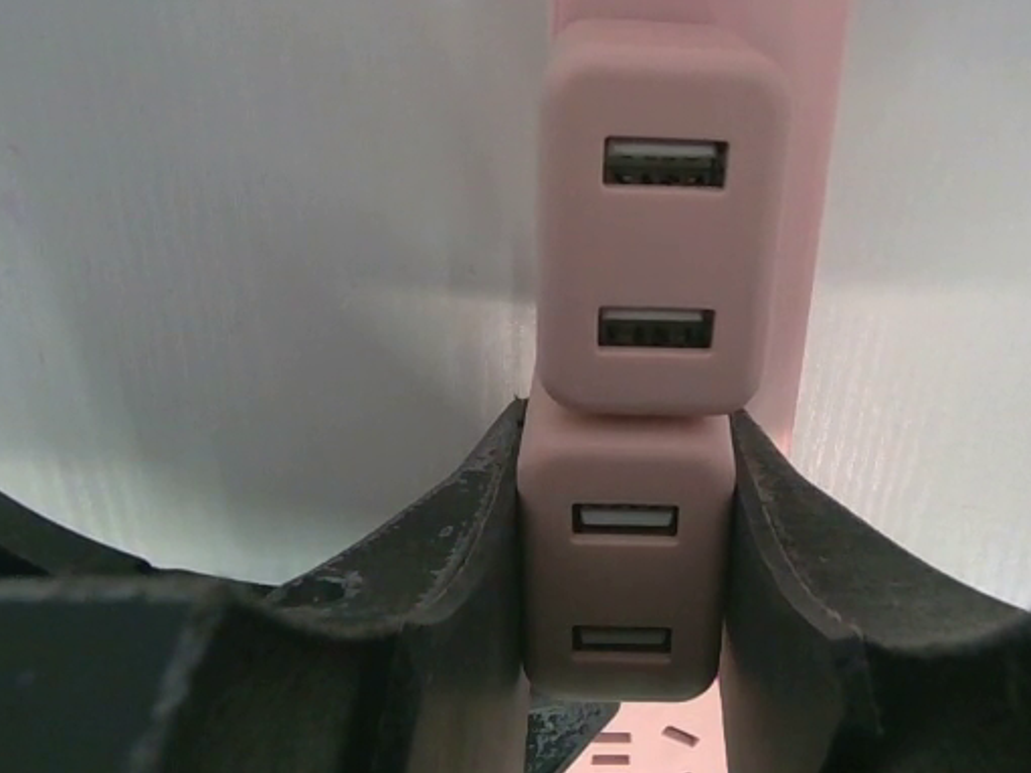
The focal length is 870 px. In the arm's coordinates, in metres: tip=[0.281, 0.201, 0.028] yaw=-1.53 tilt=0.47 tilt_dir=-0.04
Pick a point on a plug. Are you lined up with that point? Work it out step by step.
Plug: pixel (623, 559)
Spot straight below the gripper: (628, 414)
Offset right in the picture ~ -0.002 m
Offset up in the picture ~ 0.007 m (as if seen from straight overhead; perspective puts the point's pixel below the landing spot)
Picture right, in the arm's axes = (cos(yaw), sin(yaw)) = (cos(-1.53), sin(-1.53)) = (0.041, -0.999)
Picture up, in the arm's axes = (-sin(yaw), cos(yaw)) = (0.999, 0.041)
Move = offset right * picture right + offset up * picture up = -0.002 * (0.041, -0.999) + 0.007 * (0.999, 0.041) = (0.007, 0.002) m
New position = tip + move = (0.281, 0.201) + (0.007, 0.002) = (0.288, 0.203) m
Length of the move = sqrt(0.007**2 + 0.002**2) = 0.007 m
Lined up (within 0.02 m)? 0.007 < 0.02, so yes
